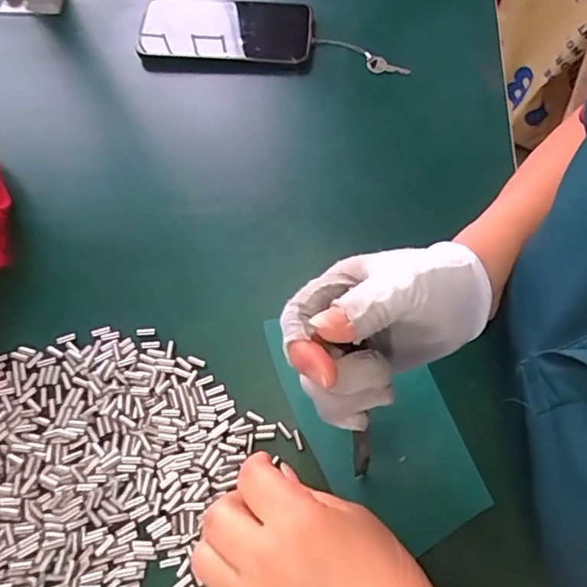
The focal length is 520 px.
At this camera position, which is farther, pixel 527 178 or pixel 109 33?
pixel 109 33

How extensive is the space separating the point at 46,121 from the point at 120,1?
0.139 m

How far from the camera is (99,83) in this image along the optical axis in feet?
1.632

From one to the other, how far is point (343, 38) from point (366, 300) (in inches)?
13.24

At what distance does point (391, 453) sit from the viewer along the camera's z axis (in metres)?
0.350

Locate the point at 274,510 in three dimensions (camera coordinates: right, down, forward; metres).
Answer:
(-0.009, 0.112, 0.274)

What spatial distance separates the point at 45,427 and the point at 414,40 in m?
0.459

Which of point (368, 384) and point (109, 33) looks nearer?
point (368, 384)

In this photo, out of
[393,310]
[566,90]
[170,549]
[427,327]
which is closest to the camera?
[393,310]

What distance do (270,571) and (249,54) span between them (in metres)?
0.414

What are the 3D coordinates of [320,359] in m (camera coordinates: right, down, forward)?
(0.014, 0.033, 0.259)

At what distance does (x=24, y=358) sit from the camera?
38.5 cm

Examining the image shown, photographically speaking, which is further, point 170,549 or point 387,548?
point 170,549

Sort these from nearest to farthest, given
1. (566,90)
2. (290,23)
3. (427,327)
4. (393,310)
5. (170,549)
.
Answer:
(393,310)
(427,327)
(170,549)
(290,23)
(566,90)

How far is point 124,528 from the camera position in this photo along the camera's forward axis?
340 mm

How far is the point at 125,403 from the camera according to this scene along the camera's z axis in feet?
1.200

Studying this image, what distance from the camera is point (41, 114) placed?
1.650 ft

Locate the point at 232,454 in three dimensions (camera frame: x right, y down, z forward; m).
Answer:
(-0.040, 0.106, 0.351)

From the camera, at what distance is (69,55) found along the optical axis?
1.635 ft

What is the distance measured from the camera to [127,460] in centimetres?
35.1

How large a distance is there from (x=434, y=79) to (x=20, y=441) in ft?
1.504

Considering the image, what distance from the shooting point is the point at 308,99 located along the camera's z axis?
474 millimetres

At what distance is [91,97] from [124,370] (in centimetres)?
27.8
